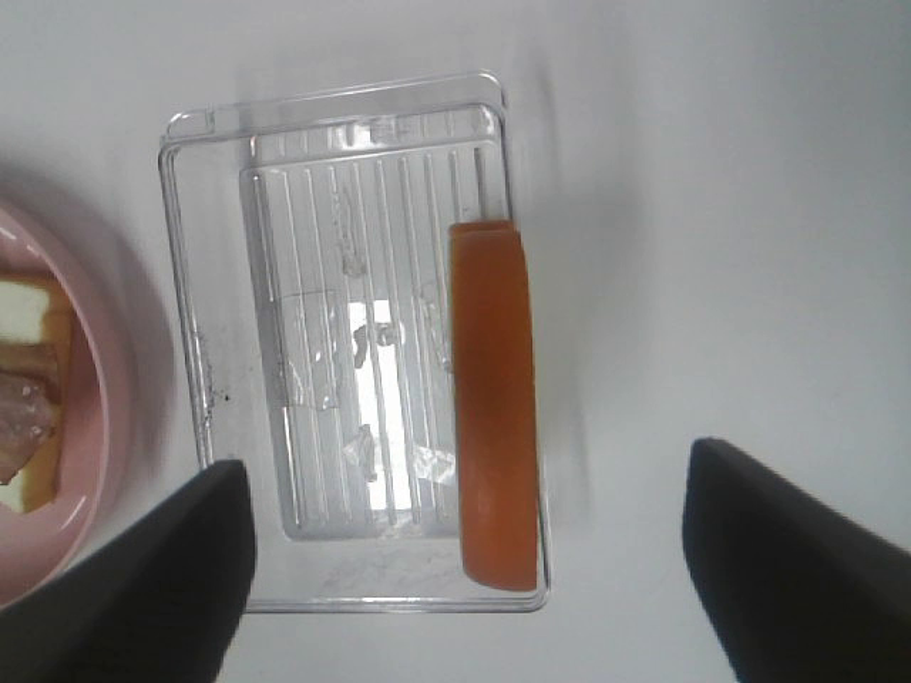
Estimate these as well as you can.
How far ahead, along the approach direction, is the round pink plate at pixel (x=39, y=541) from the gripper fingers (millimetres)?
188
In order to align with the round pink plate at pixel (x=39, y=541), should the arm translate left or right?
left
